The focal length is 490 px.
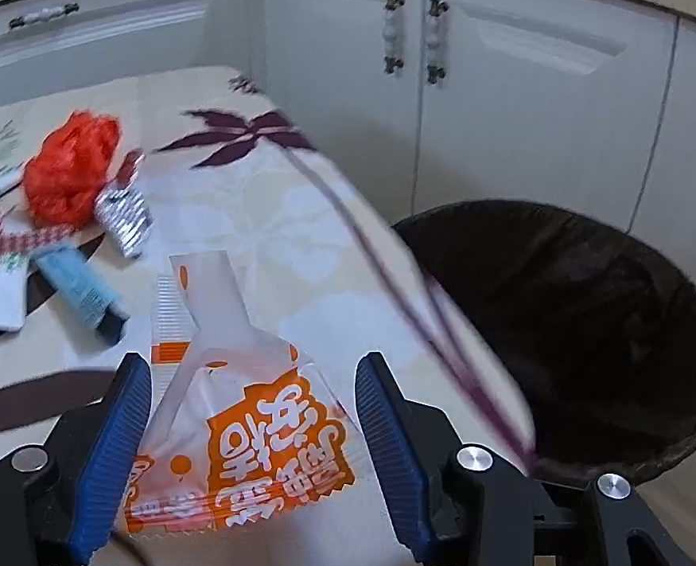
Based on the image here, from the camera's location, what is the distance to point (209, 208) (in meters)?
0.248

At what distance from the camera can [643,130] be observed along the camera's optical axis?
0.440 metres

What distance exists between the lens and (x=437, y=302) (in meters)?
0.199

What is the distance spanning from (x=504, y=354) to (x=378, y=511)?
1.066 ft

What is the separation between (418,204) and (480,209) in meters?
0.363

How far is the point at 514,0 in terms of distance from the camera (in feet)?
1.574

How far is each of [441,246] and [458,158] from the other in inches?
12.31

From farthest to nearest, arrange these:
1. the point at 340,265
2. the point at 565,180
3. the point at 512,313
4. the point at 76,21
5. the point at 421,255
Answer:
the point at 76,21, the point at 565,180, the point at 512,313, the point at 421,255, the point at 340,265

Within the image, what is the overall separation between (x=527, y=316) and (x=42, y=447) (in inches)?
16.55

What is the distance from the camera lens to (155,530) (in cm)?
9.5

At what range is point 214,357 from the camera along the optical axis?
11.7 centimetres

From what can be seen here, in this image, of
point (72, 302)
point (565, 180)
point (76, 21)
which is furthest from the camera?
point (76, 21)

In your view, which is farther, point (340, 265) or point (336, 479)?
point (340, 265)

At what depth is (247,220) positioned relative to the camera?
0.240 m

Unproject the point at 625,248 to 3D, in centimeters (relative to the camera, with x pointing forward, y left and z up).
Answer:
(37.2, -24.0, 2.3)

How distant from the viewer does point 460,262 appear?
0.404m

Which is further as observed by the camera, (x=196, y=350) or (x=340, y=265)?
(x=340, y=265)

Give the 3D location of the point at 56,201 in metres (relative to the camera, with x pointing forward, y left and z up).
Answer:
(0.217, 0.147, 0.040)

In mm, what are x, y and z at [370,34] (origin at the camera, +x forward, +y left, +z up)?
(671, -45, 367)

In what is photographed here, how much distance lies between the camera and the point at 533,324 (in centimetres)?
43.0

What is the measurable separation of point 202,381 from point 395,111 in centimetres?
66.9

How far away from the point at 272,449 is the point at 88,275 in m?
0.123
